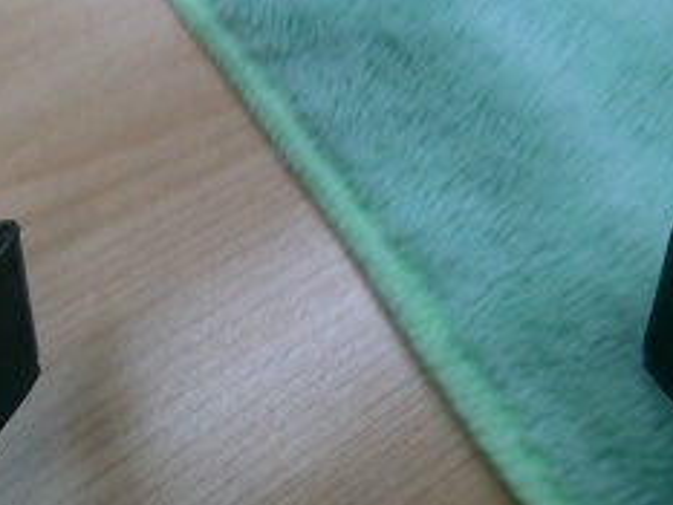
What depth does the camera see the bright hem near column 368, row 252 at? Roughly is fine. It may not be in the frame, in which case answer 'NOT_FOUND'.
11 centimetres.
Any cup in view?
No.
